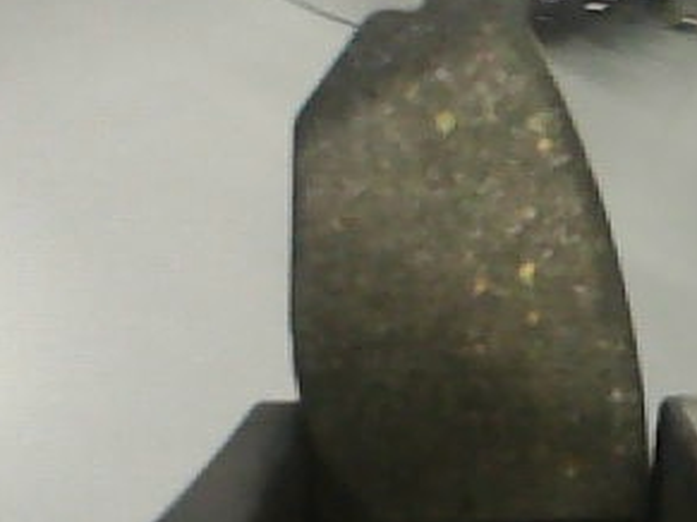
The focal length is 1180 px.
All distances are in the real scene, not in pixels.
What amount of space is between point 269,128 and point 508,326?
1.954m

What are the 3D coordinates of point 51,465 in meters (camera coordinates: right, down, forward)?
(-0.338, 0.234, 1.439)

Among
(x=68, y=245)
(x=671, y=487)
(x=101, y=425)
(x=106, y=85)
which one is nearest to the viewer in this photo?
(x=671, y=487)

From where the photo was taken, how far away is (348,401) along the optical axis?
0.366 ft

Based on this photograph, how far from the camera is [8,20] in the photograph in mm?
2246

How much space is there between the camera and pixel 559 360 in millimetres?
109

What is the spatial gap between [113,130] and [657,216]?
925mm

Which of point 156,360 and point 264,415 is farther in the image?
point 156,360

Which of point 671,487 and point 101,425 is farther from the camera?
point 101,425

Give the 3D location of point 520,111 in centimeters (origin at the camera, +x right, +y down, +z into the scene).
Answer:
(1.7, -1.5, 11.7)

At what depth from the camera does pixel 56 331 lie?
1611 mm

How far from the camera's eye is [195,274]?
1727 mm

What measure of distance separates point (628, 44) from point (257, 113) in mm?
890

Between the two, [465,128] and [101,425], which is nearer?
[465,128]

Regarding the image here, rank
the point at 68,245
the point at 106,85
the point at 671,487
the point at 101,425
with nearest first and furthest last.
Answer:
the point at 671,487, the point at 101,425, the point at 68,245, the point at 106,85

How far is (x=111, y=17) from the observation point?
7.520 feet

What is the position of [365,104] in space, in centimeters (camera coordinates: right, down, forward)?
(0.2, -1.6, 11.9)

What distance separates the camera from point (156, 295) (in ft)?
5.522

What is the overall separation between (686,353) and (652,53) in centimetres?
94.2

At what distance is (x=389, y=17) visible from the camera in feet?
0.446

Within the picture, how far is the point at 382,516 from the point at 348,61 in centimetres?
5.0

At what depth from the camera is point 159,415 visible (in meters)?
1.513
